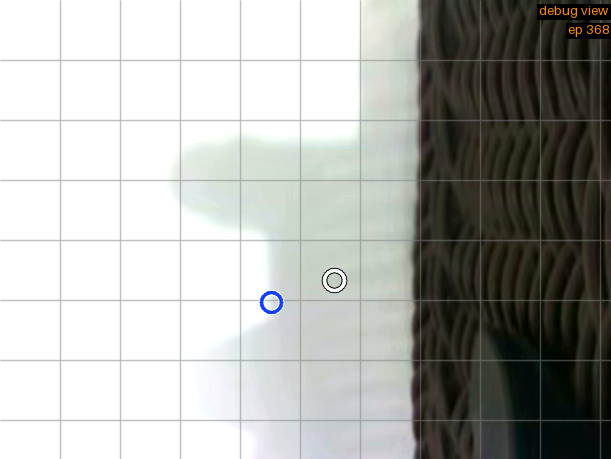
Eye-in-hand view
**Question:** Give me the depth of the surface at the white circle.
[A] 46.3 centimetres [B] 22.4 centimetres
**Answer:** [B] 22.4 centimetres

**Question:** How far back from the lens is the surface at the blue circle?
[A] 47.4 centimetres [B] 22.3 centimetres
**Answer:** [B] 22.3 centimetres

